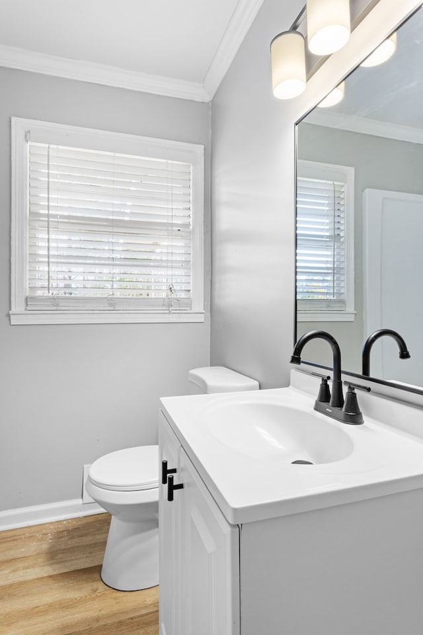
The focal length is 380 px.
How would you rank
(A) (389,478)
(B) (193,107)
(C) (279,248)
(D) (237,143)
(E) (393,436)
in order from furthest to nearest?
(B) (193,107), (D) (237,143), (C) (279,248), (E) (393,436), (A) (389,478)

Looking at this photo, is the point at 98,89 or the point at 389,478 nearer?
the point at 389,478

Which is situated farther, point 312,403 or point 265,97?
point 265,97

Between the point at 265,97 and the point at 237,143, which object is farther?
the point at 237,143

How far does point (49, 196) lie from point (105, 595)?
76.2 inches

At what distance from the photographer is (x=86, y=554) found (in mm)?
1781

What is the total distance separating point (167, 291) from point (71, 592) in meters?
1.52

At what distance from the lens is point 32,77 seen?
204 cm

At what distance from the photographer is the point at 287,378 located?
1455mm

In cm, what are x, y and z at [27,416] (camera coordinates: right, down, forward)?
(-100, 53, 204)

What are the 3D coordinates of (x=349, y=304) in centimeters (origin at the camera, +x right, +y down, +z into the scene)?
(40, -4, 110)

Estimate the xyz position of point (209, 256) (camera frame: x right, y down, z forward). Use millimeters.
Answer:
(-15, -384, 2373)

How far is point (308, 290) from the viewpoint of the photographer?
1314mm

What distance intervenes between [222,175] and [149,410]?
1.43m

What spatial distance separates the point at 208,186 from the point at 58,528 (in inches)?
83.5

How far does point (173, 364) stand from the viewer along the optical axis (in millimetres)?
2305

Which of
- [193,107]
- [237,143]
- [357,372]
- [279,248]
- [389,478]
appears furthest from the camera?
[193,107]

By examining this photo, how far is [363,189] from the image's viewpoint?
3.40 ft

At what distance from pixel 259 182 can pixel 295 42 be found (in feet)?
1.79

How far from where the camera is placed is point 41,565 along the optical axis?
1.70 metres

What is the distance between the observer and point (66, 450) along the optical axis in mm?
2104

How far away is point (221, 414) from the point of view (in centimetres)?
109

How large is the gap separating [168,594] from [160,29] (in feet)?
7.64
